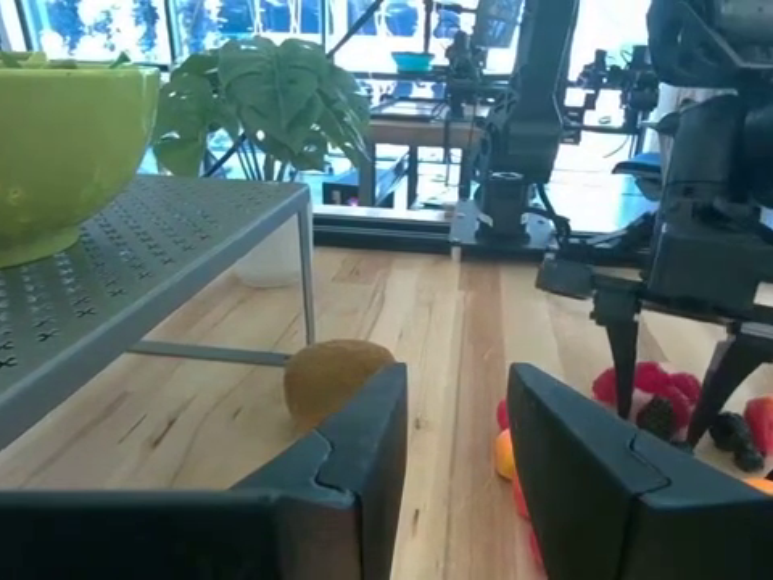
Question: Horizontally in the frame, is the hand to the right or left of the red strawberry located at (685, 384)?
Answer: left

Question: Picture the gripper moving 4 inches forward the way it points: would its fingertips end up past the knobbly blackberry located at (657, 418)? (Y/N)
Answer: N

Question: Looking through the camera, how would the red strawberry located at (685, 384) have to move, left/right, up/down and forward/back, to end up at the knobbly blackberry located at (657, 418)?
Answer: 1.2 inches left; 0.7 inches down; 0.9 inches back

